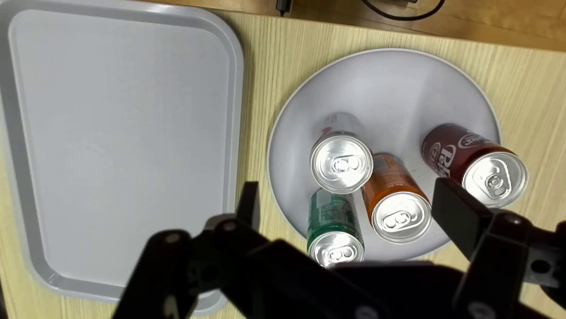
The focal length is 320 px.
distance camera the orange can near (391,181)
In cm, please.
31 centimetres

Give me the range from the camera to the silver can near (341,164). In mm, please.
286 millimetres

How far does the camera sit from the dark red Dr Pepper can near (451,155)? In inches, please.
12 inches

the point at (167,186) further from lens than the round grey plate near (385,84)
Yes

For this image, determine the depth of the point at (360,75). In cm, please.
36 centimetres

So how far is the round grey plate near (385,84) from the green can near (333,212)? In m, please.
0.15 metres

